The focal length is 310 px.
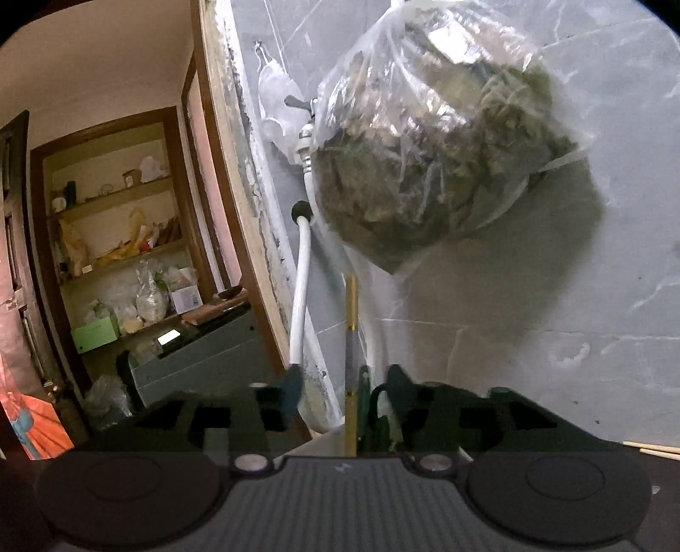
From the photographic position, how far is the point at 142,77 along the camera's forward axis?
3.521ft

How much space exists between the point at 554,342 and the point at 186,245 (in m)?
1.558

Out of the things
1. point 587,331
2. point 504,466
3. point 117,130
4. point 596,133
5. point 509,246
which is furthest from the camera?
point 117,130

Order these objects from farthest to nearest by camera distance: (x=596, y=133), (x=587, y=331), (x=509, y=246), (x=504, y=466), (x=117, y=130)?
(x=117, y=130) > (x=509, y=246) > (x=587, y=331) > (x=596, y=133) > (x=504, y=466)

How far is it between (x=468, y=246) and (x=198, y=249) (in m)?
1.352

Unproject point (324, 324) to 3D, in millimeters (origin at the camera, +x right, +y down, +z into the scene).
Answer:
(-48, 58, 595)

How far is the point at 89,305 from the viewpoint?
1181 millimetres

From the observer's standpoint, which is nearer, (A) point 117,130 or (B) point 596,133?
(B) point 596,133

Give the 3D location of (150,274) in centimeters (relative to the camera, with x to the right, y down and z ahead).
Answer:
(-99.0, -9.8, 134.4)

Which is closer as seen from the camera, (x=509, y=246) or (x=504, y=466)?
(x=504, y=466)

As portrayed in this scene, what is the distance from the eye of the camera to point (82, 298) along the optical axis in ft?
3.808

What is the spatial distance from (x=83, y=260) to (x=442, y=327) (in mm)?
1630

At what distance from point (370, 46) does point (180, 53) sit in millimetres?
1490

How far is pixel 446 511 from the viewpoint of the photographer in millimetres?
40

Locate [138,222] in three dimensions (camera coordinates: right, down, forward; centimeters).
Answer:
(-106.5, -35.7, 130.7)

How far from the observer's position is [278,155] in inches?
21.00

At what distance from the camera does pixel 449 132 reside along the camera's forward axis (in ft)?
0.633

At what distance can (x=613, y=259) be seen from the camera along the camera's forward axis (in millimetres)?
224

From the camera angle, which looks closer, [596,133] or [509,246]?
[596,133]

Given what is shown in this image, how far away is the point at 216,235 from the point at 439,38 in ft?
4.420

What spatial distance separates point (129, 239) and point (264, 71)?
1.253 m

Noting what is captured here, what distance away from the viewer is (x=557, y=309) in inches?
11.44

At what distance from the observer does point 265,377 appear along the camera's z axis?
926mm
